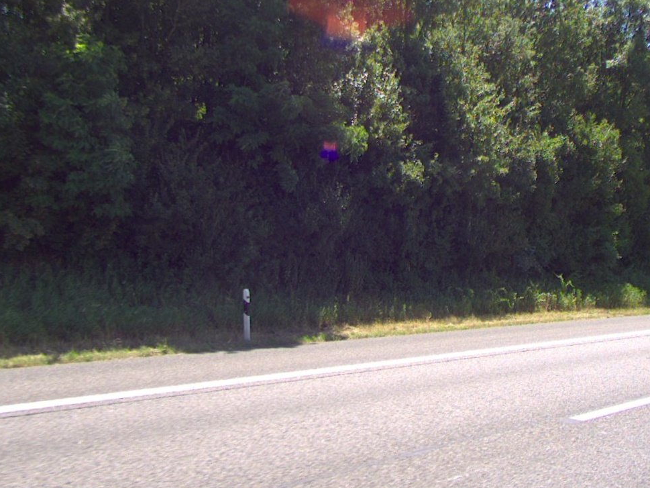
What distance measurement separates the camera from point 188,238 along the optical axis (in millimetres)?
16497

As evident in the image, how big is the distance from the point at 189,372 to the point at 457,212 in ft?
50.7

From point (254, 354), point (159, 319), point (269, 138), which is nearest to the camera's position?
point (254, 354)

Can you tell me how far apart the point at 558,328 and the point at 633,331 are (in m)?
1.61

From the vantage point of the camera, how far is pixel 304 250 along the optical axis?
18646mm

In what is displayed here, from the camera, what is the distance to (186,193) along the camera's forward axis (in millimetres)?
15067

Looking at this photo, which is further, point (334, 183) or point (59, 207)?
point (334, 183)

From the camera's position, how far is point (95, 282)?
47.3 ft

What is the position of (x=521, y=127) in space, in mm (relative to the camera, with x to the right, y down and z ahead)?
(7793, -4432, 26753)

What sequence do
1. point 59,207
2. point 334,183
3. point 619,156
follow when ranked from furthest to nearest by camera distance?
point 619,156 > point 334,183 > point 59,207

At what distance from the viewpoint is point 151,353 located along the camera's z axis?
1103 centimetres

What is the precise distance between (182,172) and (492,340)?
760cm

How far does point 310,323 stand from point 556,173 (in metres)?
14.6

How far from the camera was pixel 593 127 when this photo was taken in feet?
103

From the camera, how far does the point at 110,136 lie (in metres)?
14.5

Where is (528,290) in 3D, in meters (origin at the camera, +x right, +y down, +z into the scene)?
(6.66, 1.49, 21.94)

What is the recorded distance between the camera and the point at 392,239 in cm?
2089

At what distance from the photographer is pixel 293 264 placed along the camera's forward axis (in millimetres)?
18161

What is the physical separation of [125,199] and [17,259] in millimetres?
2841

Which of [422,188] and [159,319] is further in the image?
[422,188]

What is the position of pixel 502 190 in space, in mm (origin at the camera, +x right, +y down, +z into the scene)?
(6223, -1774, 23561)

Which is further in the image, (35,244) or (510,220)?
(510,220)

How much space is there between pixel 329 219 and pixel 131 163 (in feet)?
18.6
